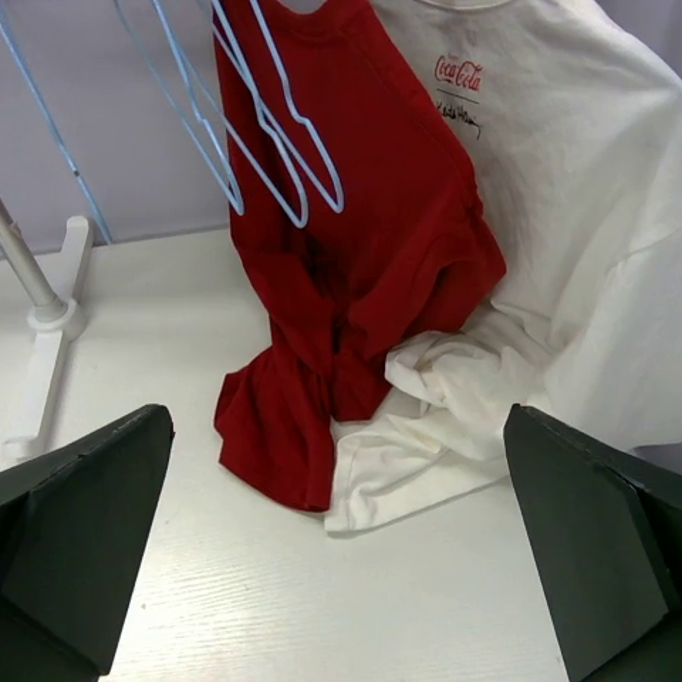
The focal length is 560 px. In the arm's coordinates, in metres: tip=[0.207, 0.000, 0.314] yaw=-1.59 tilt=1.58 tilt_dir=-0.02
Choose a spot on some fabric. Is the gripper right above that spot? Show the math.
Fabric: at (577, 127)
Spot straight below the gripper: (372, 673)
Error right in the picture ~ 0.139 m
Error up in the picture ~ 0.231 m
Picture right, in the arm's axes = (cos(yaw), sin(yaw)) = (cos(-1.59), sin(-1.59)) = (-0.019, -1.000)
Picture up, in the arm's axes = (-sin(yaw), cos(yaw)) = (1.000, -0.019)
Move = error right * picture right + error up * picture up = 0.139 * (-0.019, -1.000) + 0.231 * (1.000, -0.019) = (0.228, -0.143) m
Goal = tip + move = (0.207, 0.000) + (0.228, -0.143) = (0.435, -0.143) m
Distance to move = sqrt(0.228**2 + (-0.143)**2) = 0.269 m
Lined up (within 0.02 m)? 0.269 >= 0.02, so no
